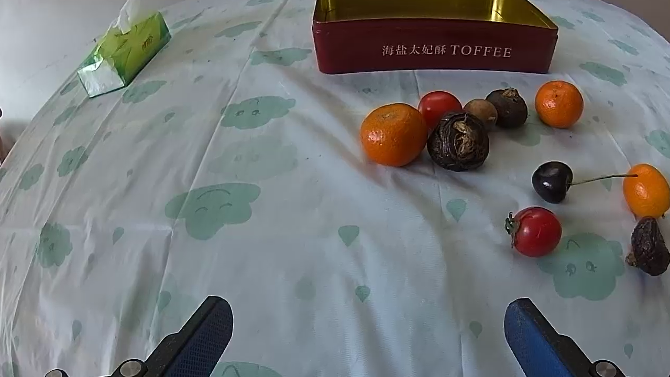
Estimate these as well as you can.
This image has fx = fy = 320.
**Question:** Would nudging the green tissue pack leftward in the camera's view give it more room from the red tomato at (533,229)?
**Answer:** yes

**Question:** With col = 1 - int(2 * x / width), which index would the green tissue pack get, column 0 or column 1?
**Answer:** column 1

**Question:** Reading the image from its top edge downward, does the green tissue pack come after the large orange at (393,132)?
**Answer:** no

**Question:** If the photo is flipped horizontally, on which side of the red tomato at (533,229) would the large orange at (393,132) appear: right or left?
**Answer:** right

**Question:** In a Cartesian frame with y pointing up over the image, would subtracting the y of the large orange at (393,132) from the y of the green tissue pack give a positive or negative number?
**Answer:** positive

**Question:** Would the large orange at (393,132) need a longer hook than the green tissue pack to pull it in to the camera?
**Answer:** no

